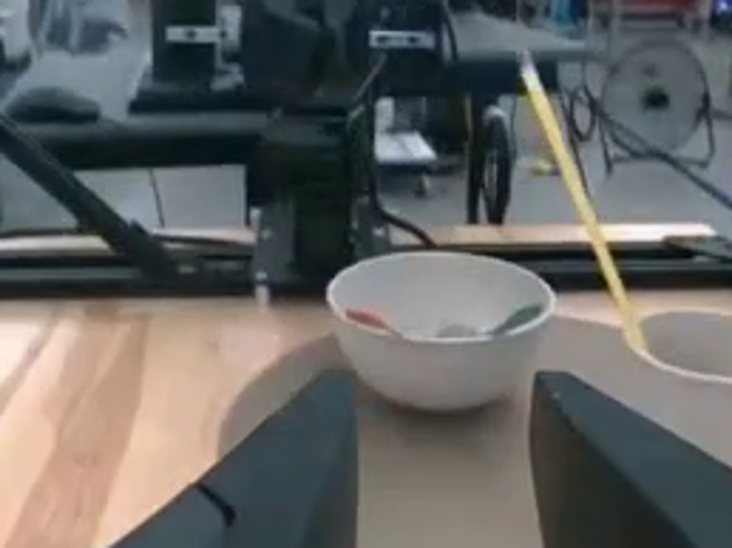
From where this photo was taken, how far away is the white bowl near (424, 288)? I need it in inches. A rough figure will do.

roughly 27 inches

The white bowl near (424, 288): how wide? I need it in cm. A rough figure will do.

roughly 13 centimetres

